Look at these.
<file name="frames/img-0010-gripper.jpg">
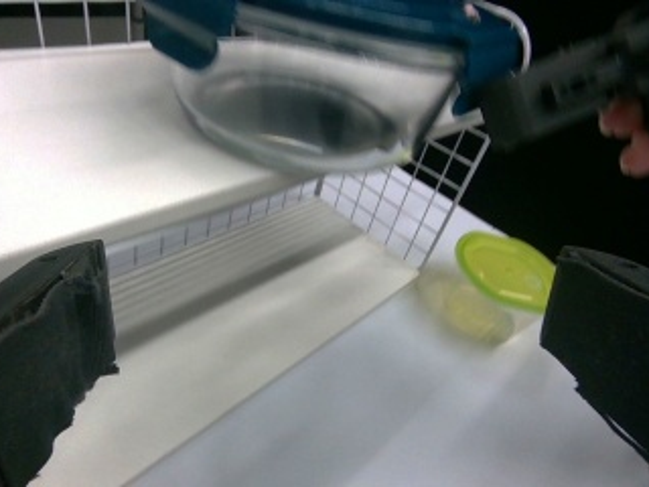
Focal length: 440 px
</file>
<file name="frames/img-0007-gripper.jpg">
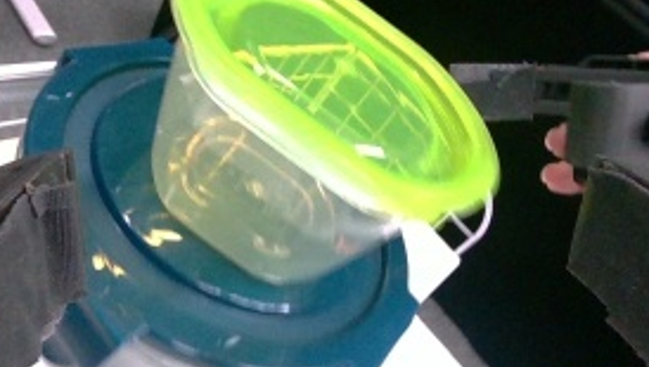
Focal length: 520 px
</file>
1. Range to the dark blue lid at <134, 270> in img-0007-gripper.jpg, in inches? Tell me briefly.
About 5.4 inches.
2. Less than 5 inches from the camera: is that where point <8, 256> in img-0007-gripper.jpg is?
Yes
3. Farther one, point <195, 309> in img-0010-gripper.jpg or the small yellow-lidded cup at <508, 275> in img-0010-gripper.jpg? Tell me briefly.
The small yellow-lidded cup at <508, 275> in img-0010-gripper.jpg, I'd say.
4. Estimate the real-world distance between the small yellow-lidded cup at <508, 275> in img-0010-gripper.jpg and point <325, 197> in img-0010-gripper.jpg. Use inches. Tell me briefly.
About 8.6 inches, straight-line.
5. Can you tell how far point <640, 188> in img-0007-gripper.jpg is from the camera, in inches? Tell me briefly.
The depth is 3.2 inches.
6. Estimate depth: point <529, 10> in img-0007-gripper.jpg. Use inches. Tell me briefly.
Depth: 42.1 inches.
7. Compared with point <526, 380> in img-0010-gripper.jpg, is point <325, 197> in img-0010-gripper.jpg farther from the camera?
Yes
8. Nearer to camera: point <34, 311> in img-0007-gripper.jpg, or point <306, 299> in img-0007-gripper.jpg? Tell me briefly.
It looks like point <34, 311> in img-0007-gripper.jpg is nearer.
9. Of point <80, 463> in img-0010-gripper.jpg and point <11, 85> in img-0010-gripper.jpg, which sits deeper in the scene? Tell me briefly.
Farther: point <80, 463> in img-0010-gripper.jpg
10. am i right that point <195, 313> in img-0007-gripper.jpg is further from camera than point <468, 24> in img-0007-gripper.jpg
No
